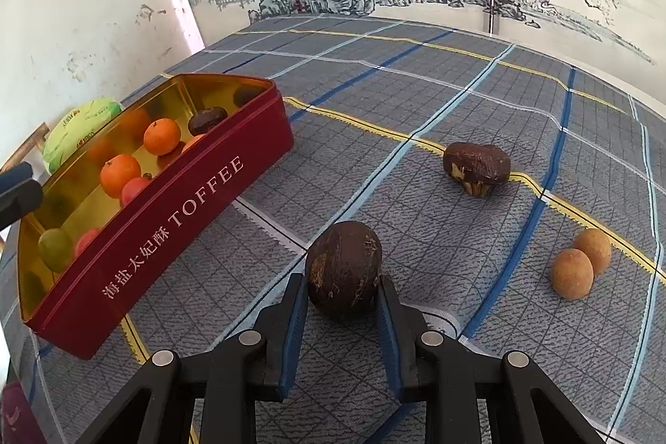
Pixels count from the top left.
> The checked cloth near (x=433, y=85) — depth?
About 25.9 centimetres.
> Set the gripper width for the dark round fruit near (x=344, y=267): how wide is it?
About 3.0 centimetres.
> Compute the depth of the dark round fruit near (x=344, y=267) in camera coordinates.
About 10.7 centimetres.
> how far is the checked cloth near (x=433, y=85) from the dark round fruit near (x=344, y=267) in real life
About 22.7 centimetres.
